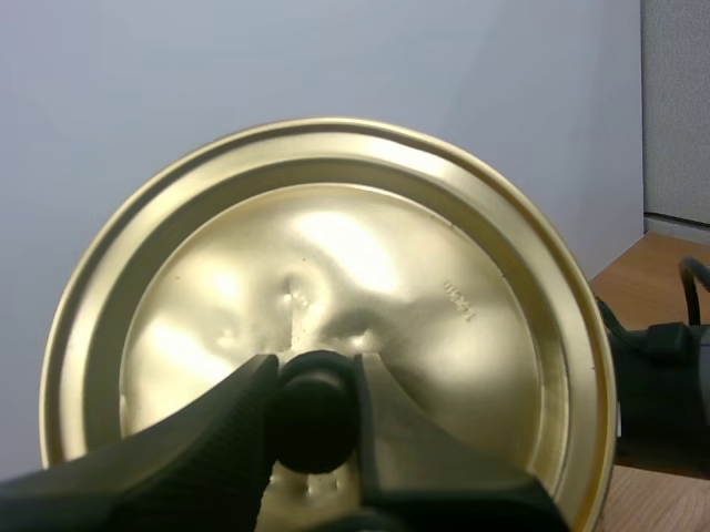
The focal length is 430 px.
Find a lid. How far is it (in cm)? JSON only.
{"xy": [344, 235], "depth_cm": 14.0}
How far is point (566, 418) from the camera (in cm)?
12.8
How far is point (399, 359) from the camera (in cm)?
13.6
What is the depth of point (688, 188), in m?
0.673
